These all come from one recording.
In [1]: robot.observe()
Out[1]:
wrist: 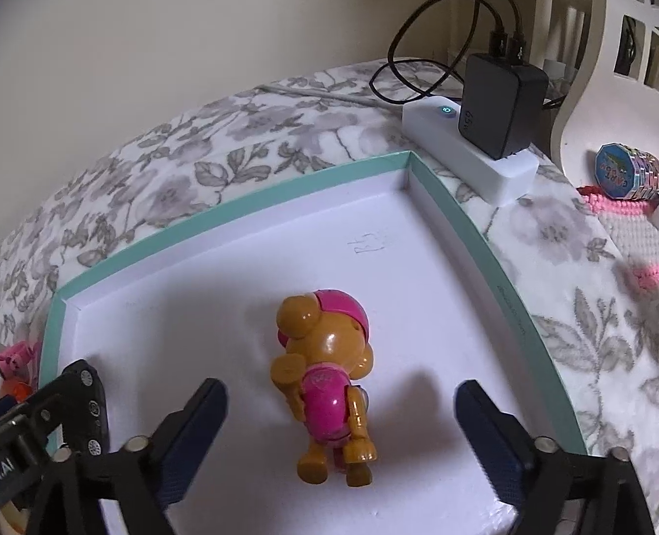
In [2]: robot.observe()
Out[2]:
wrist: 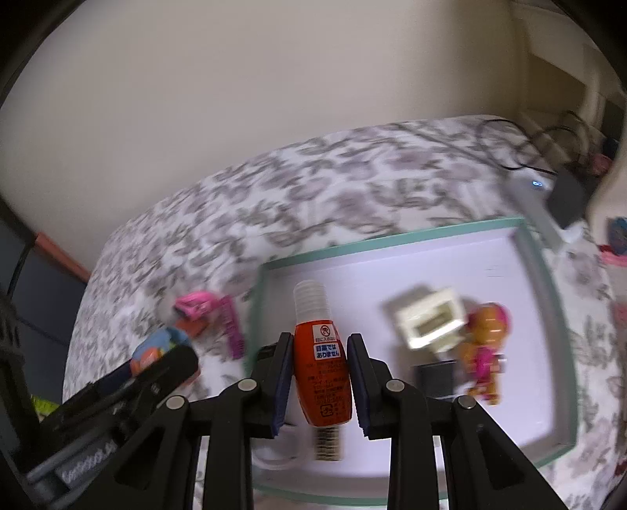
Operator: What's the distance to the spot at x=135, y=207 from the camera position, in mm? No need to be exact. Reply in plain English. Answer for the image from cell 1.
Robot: Looks like 251 millimeters.
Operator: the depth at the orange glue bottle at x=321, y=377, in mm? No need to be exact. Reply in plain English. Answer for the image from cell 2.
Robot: It's about 103 millimeters away.
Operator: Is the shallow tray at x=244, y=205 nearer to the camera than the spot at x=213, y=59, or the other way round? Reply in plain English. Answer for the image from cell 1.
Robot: The shallow tray at x=244, y=205 is the nearer one.
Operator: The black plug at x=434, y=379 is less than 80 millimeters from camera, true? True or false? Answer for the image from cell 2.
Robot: False.
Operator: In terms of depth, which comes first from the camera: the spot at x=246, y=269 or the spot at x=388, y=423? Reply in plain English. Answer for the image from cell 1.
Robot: The nearer one is the spot at x=388, y=423.
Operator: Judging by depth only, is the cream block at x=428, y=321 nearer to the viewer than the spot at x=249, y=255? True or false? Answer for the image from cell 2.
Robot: True.
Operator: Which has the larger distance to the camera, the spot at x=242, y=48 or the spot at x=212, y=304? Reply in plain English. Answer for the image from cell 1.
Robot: The spot at x=242, y=48 is the more distant one.
